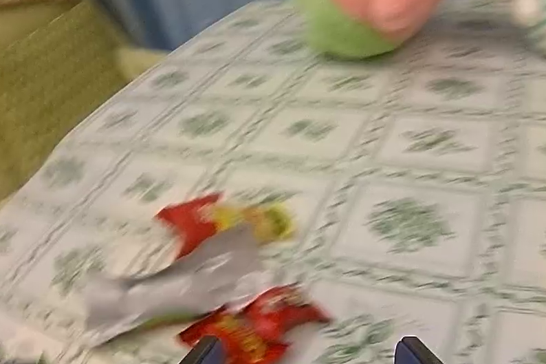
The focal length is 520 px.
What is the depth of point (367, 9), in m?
0.411
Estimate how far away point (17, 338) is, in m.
0.277
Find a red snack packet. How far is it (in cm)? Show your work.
Pixel: (280, 308)
Opposite edges: (276, 287), (291, 328)
Size in the image = sqrt((291 - 276)**2 + (328 - 287)**2) = 44 px
Real size ~ 2.1 cm
Depth = focal length * real size / size in the image = 520 * 2.1 / 44 = 24.8 cm
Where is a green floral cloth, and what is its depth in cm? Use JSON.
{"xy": [525, 212], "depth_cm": 28.4}
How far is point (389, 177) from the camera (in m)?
0.331
